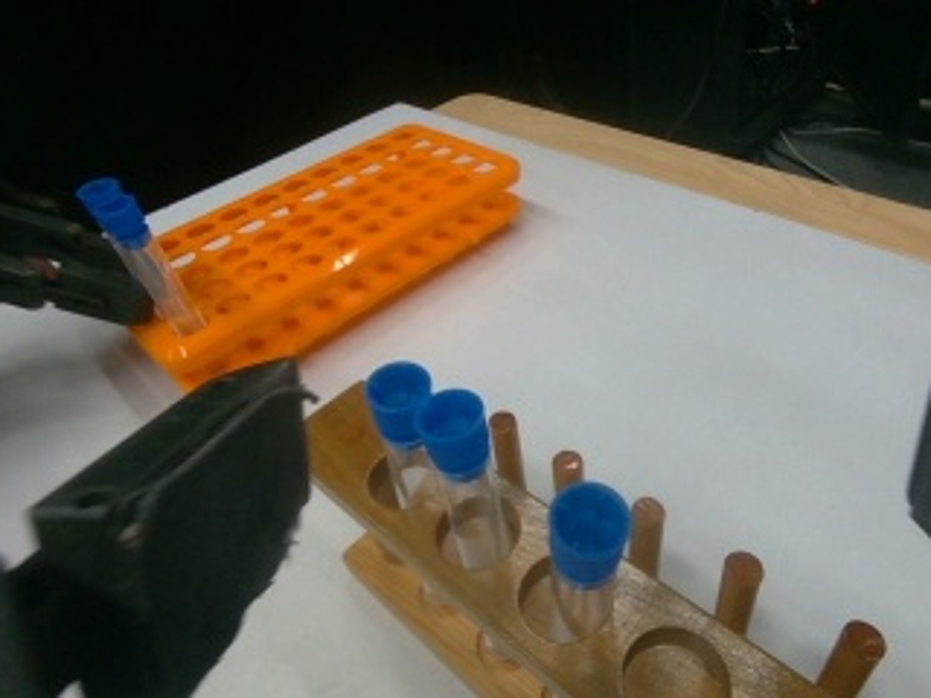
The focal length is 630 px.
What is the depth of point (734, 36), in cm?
144.4
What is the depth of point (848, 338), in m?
0.331
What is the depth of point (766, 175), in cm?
50.8
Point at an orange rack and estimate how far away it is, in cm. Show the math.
Location: (309, 251)
Edge pixels: (138, 336), (516, 163)
Apparent size = √((516 − 138)² + (336 − 163)²) = 416 px
Actual size ≈ 23.7 cm
Depth = focal length × actual size ÷ apparent size = 630 × 23.7 ÷ 416 = 35.9 cm
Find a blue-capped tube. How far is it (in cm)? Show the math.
Location: (589, 513)
Edge pixels: (554, 562), (618, 562)
Apparent size = 618 − 554 = 64 px
Actual size ≈ 1.2 cm
Depth = focal length × actual size ÷ apparent size = 630 × 1.2 ÷ 64 = 11.8 cm
